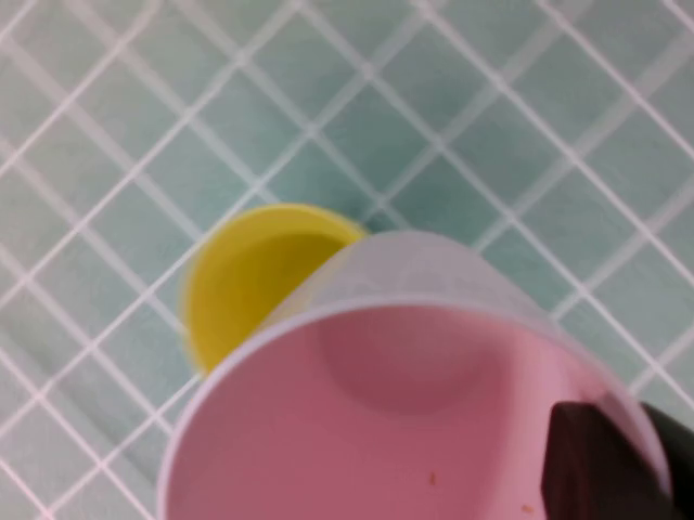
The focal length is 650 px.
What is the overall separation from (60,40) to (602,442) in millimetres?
355

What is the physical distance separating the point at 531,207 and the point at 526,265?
0.099 feet

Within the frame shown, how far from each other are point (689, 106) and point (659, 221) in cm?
5.9

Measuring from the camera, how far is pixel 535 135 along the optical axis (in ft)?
1.100

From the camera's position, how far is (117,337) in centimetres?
36.0

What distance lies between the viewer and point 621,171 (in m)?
0.333

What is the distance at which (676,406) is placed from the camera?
33.4 cm

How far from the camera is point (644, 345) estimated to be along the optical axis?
0.334 m

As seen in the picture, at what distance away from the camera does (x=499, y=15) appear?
1.099ft

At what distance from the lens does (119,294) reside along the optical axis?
1.177 ft

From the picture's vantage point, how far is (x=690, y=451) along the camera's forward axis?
93 millimetres

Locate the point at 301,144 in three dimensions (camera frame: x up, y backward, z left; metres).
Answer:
(0.066, -0.346, 0.019)

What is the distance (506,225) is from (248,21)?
0.565 ft

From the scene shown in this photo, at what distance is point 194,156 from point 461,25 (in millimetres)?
154

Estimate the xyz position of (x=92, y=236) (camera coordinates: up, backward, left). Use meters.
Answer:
(0.018, -0.359, 0.134)

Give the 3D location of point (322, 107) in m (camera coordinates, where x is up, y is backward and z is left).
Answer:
(0.085, -0.344, 0.008)

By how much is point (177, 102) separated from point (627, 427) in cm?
30.5

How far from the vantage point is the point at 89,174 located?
1.175ft
